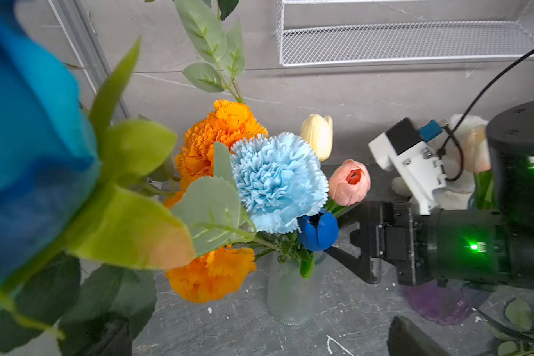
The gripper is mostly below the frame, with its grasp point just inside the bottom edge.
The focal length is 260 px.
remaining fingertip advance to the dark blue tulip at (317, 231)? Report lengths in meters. Still 0.12 m.
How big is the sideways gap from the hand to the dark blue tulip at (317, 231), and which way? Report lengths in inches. 2 in to the right.
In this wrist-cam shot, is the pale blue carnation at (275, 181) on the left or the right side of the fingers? Right for the pale blue carnation at (275, 181).
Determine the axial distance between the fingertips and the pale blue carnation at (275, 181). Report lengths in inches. Around 3 in to go.
